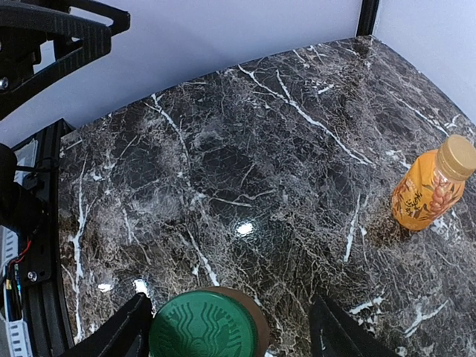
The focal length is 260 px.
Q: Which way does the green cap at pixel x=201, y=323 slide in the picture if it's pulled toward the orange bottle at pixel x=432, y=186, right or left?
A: right
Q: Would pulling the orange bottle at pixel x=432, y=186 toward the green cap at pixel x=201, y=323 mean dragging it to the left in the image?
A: yes
